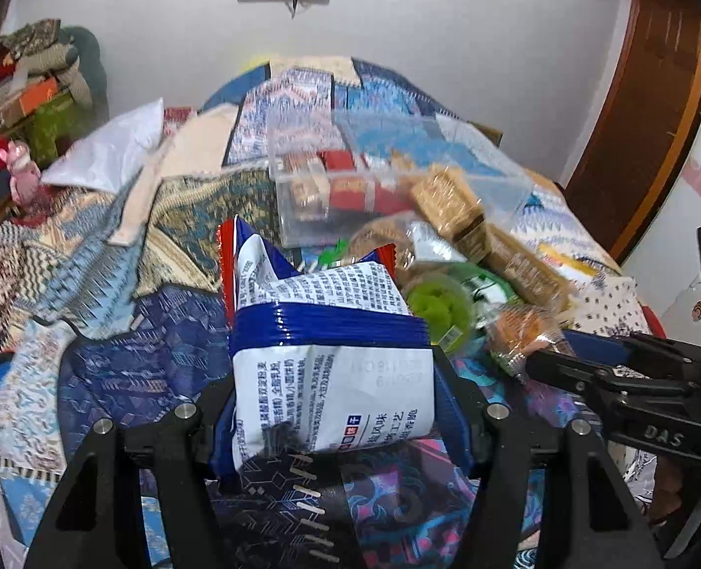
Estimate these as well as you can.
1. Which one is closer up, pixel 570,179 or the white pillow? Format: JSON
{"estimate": "white pillow"}
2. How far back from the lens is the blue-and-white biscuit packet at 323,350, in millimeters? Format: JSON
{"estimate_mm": 76}
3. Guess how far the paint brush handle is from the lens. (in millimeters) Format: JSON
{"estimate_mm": null}
